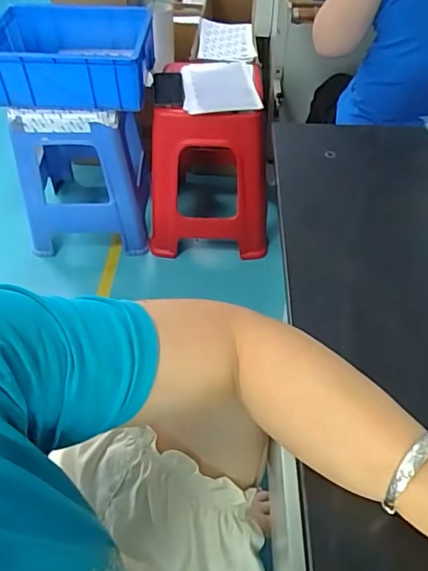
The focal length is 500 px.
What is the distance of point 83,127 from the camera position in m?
1.237

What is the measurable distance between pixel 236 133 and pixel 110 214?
45.7 centimetres

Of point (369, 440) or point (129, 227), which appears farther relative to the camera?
point (129, 227)

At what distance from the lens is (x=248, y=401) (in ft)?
1.212

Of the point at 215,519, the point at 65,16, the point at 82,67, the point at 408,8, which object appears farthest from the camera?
the point at 65,16

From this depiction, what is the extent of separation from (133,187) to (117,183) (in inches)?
2.36

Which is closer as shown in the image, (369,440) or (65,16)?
(369,440)

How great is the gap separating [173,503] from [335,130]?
47.8cm

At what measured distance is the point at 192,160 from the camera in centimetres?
162.7

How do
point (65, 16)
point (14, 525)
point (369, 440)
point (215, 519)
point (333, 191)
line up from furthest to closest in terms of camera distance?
point (65, 16), point (333, 191), point (215, 519), point (369, 440), point (14, 525)

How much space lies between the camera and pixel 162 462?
1.573ft

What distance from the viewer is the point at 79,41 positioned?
52.61 inches

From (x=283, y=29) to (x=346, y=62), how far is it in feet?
0.615

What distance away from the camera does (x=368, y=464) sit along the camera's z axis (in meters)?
0.332

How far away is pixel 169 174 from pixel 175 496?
0.991 meters

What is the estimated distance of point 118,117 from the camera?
4.115ft

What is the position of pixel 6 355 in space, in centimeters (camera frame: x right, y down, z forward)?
(-11.5, 3.8, 28.1)

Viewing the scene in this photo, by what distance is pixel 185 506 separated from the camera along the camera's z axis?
0.479 metres

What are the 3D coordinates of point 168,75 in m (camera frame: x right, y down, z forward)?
(-0.118, -0.545, 1.279)

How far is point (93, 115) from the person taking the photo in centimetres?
121.6

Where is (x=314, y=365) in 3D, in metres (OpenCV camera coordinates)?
(0.072, 0.057, 0.358)

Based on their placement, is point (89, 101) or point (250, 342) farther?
point (89, 101)

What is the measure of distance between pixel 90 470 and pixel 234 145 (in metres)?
0.923
